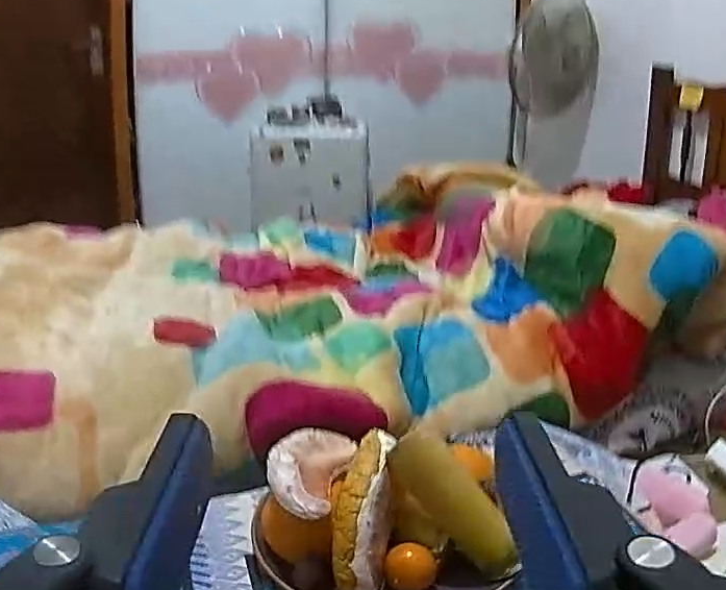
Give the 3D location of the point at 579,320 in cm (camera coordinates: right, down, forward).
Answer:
(29.7, 3.7, 84.4)

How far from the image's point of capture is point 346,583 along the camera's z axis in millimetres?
357

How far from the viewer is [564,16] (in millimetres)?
1810

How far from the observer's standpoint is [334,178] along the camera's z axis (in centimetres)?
191.6

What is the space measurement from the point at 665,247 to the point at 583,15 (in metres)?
1.373

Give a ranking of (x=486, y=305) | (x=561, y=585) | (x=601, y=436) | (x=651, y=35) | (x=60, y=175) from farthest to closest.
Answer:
(x=60, y=175) > (x=651, y=35) > (x=486, y=305) > (x=601, y=436) > (x=561, y=585)

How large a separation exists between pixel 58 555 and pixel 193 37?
220.0 cm

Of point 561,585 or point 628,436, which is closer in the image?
point 561,585

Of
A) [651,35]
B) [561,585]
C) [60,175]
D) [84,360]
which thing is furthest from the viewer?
[60,175]

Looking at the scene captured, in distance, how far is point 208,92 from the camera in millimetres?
2091

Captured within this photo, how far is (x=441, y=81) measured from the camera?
2.301m

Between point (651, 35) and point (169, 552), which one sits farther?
point (651, 35)

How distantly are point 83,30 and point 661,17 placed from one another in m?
2.217

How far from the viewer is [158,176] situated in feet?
7.014

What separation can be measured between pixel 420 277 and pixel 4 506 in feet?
2.698

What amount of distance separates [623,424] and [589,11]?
1.545 meters

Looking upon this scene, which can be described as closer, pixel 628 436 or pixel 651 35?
pixel 628 436

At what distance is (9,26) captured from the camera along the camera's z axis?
2.248 metres

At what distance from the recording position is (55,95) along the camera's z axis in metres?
2.417

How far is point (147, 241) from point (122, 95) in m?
1.095

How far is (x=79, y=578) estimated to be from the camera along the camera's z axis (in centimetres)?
7.4

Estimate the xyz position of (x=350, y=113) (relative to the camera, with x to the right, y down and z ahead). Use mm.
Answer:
(-44, -655, 2249)

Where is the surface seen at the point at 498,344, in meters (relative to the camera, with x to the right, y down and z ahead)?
(0.172, 0.063, 0.802)
